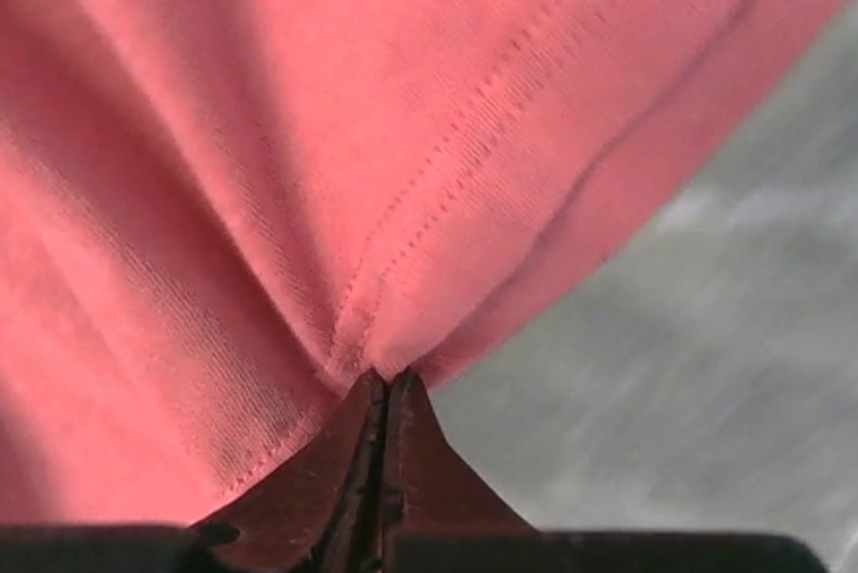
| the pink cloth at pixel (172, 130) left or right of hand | left |
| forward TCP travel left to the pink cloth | 1.9 cm |
